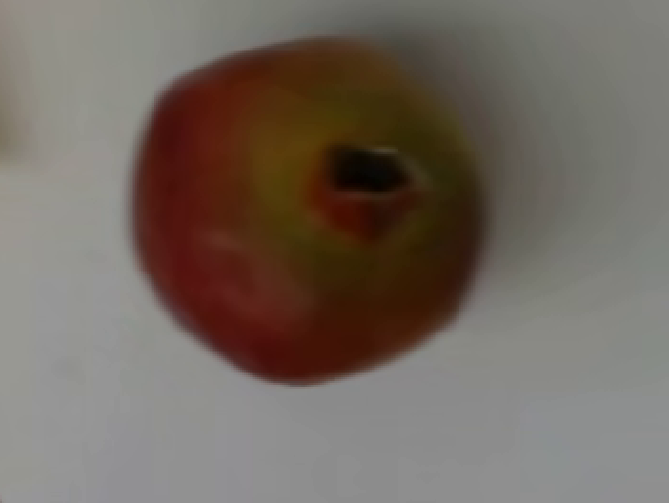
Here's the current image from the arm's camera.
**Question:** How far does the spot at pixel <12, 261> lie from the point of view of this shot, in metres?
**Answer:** 0.310

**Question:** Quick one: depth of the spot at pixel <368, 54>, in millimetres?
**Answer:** 241

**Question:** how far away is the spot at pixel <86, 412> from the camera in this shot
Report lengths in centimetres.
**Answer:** 31.3

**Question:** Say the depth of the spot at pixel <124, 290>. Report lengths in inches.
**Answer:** 12.0

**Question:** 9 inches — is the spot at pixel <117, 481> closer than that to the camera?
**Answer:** no

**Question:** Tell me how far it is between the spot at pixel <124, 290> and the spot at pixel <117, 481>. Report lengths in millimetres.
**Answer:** 53

